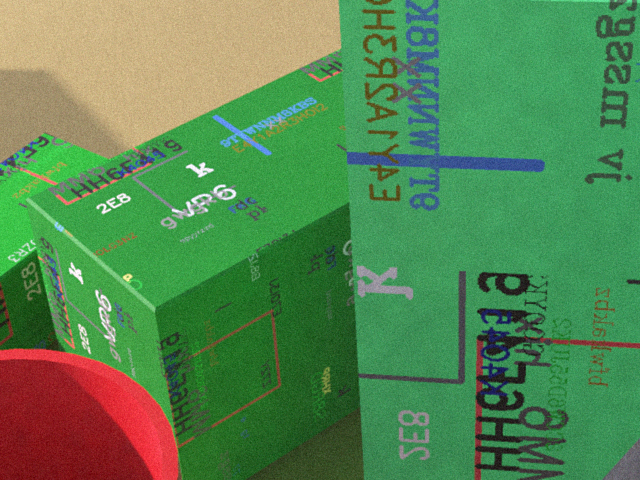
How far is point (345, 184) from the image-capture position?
1.298ft

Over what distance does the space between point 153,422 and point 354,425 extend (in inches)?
6.03

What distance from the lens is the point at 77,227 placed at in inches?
15.25

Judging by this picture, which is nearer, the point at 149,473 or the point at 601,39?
the point at 601,39

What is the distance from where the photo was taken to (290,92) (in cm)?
43.3

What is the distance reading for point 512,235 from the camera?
0.24 meters

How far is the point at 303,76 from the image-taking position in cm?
44.0

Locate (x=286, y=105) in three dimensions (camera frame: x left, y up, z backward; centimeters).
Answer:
(1.0, 4.0, -42.8)

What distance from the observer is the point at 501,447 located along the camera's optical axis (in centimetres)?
27.5

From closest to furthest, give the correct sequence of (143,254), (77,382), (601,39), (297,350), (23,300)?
(601,39) → (77,382) → (143,254) → (297,350) → (23,300)

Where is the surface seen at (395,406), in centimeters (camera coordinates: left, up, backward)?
(-1.4, -3.1, -27.2)

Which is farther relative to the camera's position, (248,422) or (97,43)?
(97,43)

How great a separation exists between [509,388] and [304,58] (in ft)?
1.14

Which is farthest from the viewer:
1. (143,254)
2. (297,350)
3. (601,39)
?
(297,350)

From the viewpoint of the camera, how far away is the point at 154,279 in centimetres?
36.9

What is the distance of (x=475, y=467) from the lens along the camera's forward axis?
0.28 meters

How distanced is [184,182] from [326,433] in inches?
3.46

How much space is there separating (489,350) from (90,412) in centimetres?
9.3

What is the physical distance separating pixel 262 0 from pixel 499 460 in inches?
15.37

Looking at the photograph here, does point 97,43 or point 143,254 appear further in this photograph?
point 97,43

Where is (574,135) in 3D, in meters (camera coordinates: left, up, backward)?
(-0.040, 0.016, -0.229)

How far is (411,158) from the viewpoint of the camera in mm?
236

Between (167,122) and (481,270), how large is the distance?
1.084 feet
